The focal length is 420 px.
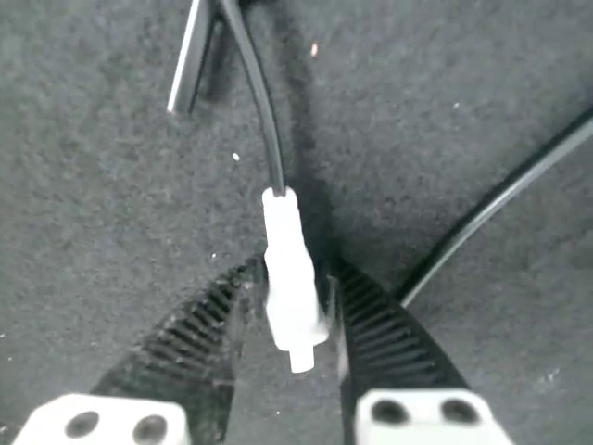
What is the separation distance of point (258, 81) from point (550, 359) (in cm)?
12.3

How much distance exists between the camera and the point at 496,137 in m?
0.10

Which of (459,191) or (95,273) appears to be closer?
(459,191)

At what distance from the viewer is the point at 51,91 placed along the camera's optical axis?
0.10 meters

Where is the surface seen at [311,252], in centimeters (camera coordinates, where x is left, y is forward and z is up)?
(-0.6, 11.8, -1.0)

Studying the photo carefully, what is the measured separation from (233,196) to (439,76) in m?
0.06

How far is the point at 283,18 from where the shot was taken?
86 millimetres

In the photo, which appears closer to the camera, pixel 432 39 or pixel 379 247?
pixel 432 39

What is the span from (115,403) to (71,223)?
61 millimetres

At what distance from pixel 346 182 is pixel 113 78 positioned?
0.194 feet

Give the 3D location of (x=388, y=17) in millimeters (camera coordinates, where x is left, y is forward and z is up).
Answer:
(-19, 84, 40)

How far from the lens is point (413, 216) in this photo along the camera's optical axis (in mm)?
109

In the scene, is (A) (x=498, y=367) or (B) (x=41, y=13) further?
(A) (x=498, y=367)

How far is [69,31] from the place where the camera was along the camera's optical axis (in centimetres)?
9.1

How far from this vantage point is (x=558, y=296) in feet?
0.39

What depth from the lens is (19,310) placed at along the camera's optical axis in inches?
5.58

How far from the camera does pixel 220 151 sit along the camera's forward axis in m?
0.10

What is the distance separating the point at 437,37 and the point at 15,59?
0.09 metres

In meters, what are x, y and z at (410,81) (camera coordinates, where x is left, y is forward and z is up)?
(-0.026, 0.091, 0.029)

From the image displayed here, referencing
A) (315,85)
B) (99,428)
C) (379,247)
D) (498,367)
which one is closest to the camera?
(99,428)

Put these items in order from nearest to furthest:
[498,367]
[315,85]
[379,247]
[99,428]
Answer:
[99,428], [315,85], [379,247], [498,367]

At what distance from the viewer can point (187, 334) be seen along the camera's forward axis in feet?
0.32
